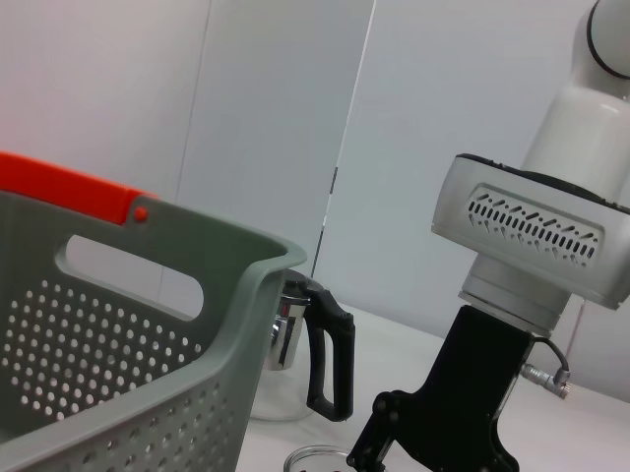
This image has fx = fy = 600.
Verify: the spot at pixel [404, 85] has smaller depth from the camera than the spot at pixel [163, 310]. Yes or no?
No.
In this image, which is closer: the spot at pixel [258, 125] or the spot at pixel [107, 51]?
spot at pixel [107, 51]
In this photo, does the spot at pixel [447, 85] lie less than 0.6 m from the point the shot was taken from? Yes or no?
No.
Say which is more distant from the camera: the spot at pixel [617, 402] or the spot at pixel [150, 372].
spot at pixel [617, 402]
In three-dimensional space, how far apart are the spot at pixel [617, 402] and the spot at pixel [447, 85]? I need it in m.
0.471
